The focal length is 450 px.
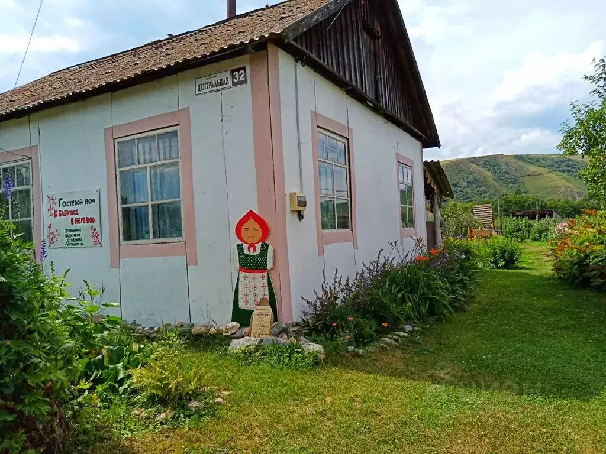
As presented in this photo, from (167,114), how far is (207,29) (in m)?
3.09

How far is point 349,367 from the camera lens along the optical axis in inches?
181

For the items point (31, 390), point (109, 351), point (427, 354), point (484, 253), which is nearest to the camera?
point (31, 390)

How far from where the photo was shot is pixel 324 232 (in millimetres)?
6375

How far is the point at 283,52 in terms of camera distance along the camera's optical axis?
560 centimetres

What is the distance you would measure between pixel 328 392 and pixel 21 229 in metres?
6.31

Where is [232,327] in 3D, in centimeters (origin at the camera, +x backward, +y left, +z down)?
(-543, 86, 122)

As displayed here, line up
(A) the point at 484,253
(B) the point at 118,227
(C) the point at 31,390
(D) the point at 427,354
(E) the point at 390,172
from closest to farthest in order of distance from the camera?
(C) the point at 31,390, (D) the point at 427,354, (B) the point at 118,227, (E) the point at 390,172, (A) the point at 484,253

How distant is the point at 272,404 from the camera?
3.69 metres

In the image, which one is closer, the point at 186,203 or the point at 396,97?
the point at 186,203

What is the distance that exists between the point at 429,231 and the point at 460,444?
10596 mm

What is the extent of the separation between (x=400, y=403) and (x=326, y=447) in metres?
0.93

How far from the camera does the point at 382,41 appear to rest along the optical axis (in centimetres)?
921

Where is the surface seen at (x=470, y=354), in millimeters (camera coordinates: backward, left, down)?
(-5086, -1897, 1454)

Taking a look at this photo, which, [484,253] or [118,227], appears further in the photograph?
[484,253]

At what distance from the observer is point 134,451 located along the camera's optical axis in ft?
9.67

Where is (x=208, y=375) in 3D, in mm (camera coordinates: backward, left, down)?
(-4273, 906, 1413)

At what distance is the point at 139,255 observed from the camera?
633 centimetres

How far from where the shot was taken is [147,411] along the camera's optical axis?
3.45 metres

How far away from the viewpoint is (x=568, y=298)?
782 centimetres

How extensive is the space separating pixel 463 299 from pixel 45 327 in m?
6.55

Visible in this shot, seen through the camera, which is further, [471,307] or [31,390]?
[471,307]

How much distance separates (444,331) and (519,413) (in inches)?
103
